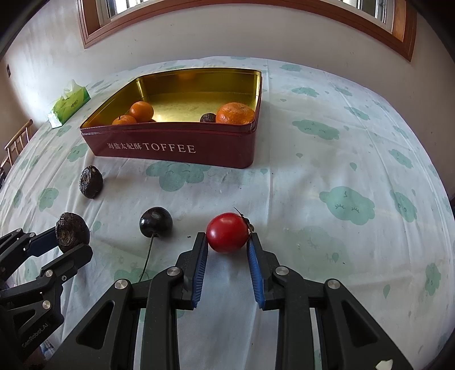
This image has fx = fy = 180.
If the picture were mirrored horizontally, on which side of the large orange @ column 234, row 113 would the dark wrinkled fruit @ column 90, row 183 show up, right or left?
right
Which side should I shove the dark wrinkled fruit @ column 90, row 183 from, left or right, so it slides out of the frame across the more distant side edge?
left
